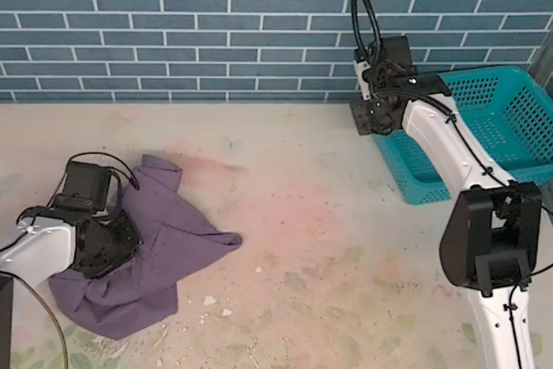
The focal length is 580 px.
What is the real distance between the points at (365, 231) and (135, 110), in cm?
53.3
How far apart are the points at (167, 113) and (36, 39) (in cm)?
29.9
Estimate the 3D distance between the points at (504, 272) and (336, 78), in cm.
62.0
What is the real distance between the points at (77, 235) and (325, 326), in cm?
44.6
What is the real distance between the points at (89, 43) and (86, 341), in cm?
57.4
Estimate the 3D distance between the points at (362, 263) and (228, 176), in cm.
29.6
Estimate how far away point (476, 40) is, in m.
1.15
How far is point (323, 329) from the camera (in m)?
0.92
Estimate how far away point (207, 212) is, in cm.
105.2
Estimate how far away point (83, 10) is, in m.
1.09
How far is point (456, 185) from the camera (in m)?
0.68
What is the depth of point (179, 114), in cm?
123.3
